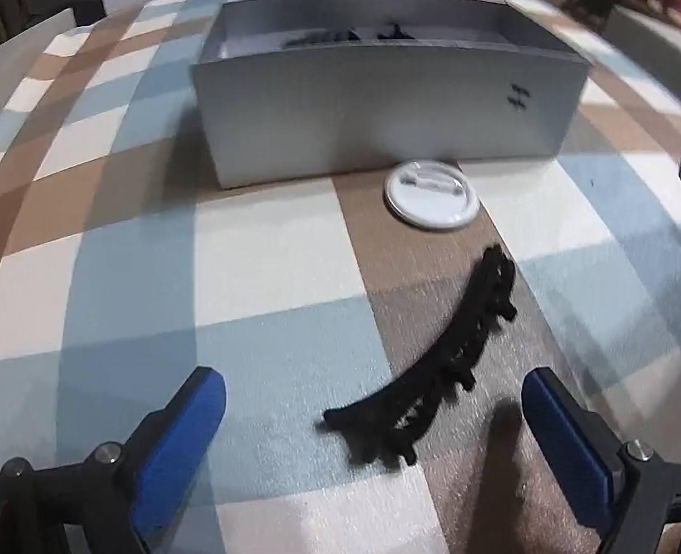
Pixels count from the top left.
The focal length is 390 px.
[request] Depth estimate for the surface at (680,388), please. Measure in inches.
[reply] 4.3 inches
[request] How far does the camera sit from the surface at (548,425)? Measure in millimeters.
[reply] 87 millimeters
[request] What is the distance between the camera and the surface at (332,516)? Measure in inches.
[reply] 3.8 inches
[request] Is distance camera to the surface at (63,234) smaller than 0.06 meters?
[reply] no
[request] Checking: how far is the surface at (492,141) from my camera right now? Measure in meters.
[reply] 0.172 meters
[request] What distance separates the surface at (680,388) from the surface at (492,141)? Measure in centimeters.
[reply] 14.8 centimeters
